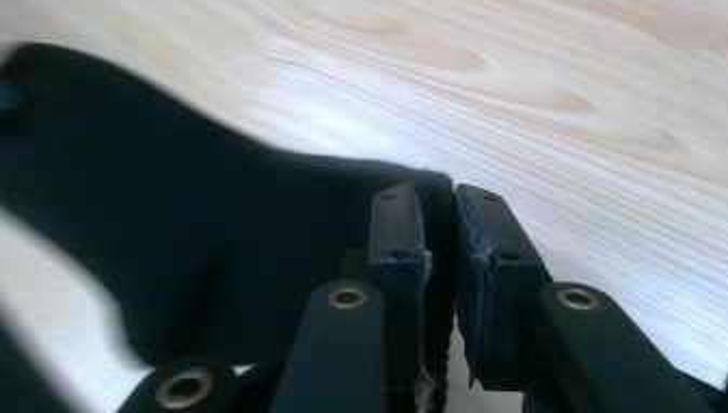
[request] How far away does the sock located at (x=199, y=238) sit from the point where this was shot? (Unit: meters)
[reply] Roughly 0.188 meters.
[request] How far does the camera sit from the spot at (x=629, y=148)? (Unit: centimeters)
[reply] Approximately 17.8 centimeters.
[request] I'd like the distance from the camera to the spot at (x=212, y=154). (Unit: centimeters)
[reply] It's about 20.5 centimeters away.
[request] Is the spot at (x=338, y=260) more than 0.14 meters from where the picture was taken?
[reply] Yep
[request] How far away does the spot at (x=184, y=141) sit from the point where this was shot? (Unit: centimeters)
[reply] It's roughly 21.0 centimeters from the lens.
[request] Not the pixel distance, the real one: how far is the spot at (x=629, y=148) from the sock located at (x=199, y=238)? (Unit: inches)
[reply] ~6.8 inches
